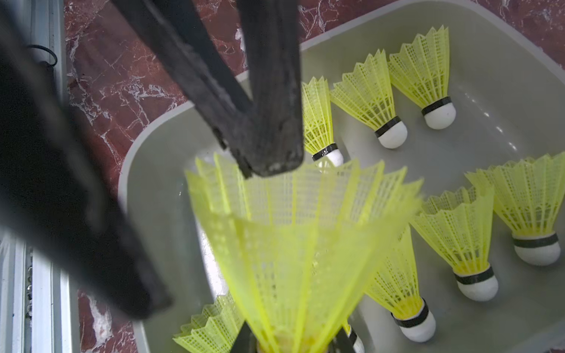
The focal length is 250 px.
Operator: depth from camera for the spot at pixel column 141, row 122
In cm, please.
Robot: approx. 31.6 cm
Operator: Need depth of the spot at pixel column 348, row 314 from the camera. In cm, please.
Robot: approx. 6.2 cm
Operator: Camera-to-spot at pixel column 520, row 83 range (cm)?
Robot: approx. 20.9 cm
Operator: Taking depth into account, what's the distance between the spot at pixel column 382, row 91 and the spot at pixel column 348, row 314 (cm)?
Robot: approx. 20.6 cm
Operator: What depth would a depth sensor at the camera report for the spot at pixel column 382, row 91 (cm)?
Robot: approx. 22.5 cm
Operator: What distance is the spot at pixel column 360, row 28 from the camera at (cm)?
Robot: approx. 23.7 cm
